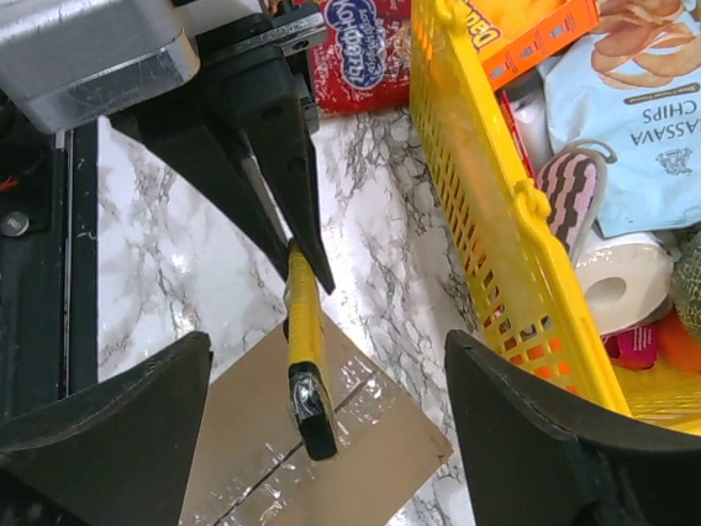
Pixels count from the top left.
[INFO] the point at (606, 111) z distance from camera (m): 0.412
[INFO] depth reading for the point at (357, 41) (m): 0.578
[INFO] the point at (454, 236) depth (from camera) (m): 0.508
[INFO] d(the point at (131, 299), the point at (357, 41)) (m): 0.389
